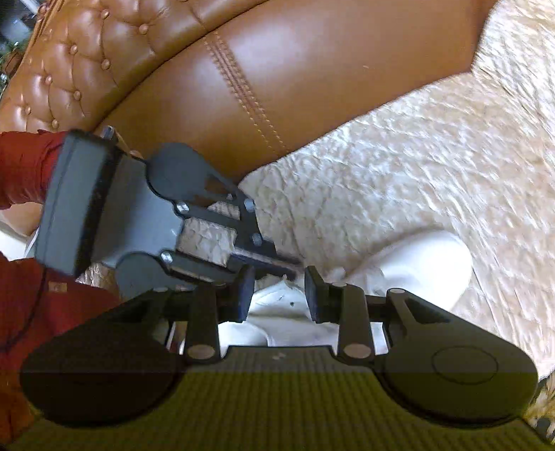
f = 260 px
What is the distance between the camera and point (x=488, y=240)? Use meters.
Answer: Around 0.270 m
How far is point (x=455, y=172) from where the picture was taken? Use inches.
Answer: Around 12.7 in
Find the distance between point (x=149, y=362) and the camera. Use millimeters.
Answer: Around 51 mm
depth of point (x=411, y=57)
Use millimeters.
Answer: Around 367 mm
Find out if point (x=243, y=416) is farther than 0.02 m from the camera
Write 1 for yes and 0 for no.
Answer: 1
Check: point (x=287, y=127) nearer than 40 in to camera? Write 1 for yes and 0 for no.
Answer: 1
